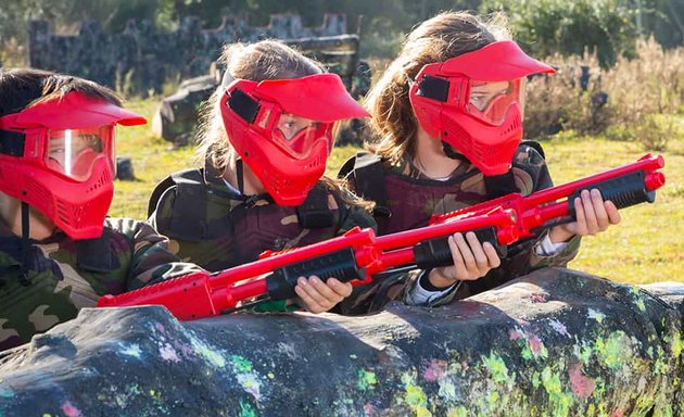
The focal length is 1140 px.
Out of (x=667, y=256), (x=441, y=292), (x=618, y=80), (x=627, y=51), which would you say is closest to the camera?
(x=441, y=292)

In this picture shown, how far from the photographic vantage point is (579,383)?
10.2 ft

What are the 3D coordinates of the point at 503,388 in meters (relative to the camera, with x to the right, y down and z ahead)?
(0.41, 0.46, 2.91)

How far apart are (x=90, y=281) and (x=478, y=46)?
171cm

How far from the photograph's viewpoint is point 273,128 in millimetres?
3803

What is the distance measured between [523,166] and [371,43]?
1145 inches

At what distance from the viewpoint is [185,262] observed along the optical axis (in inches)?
152

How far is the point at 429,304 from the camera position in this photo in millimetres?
3582

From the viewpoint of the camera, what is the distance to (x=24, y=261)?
342 centimetres

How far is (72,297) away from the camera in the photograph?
3484 millimetres

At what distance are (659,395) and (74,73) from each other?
66.5 ft

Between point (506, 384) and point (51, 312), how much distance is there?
142cm

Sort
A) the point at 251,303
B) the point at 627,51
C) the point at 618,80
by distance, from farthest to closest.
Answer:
the point at 627,51 > the point at 618,80 > the point at 251,303

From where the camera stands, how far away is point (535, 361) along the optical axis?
119 inches

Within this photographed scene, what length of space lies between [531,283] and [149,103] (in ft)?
52.8

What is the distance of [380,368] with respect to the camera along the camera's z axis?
2689mm

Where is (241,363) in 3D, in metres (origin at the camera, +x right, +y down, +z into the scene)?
(-0.22, 0.34, 2.50)

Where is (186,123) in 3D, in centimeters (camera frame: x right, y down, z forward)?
(-202, -111, 1477)

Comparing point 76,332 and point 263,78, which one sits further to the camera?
point 263,78

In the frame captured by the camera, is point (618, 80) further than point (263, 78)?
Yes

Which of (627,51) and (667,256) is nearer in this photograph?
(667,256)

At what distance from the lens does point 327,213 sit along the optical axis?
13.2 ft

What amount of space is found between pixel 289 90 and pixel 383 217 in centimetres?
80
